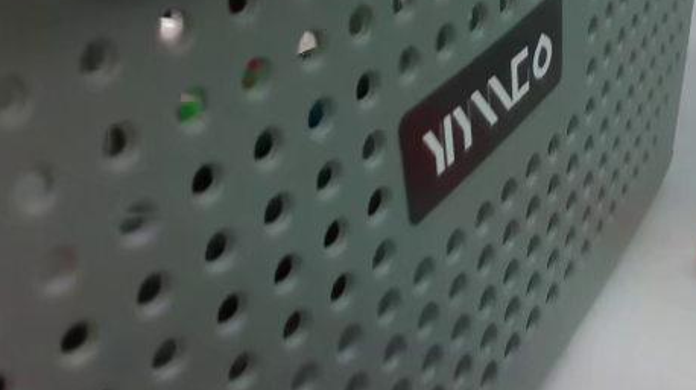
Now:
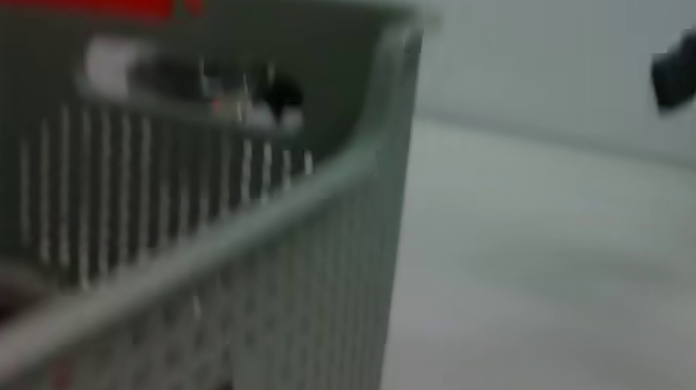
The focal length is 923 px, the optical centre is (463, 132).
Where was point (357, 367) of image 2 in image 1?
[666, 35]
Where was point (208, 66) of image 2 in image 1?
out of view
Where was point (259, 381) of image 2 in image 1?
[586, 10]
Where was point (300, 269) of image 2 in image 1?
out of view
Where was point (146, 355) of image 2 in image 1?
out of view
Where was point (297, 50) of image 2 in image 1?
out of view
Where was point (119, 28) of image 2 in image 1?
out of view
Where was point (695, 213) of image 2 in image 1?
out of view
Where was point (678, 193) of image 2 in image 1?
out of view
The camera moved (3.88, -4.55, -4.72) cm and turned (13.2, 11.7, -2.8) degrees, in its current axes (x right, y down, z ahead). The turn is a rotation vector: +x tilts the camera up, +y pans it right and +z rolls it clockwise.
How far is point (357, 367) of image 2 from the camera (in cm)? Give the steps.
Match in image 1: (666, 35)
Lens distortion: small
With the camera's turn undone = (666, 35) rotated by (-13.2, -11.7, 2.8) degrees = (473, 254)
Shift in x = 473 - 357 = 116 px
Pixels from centre = 473 - 463 = 10 px
Depth = (focal length × move right - pixels from centre × move ahead) / shift = (923 × 3.88 - 10 × (-4.72)) / 116 = (3581.24 - (-47.2)) / 116 = 3628.44 / 116 = 31.3 cm
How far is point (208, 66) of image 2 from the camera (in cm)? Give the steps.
Match in image 1: out of view, so can't triangulate
Estimated depth ≈ 53.7 cm
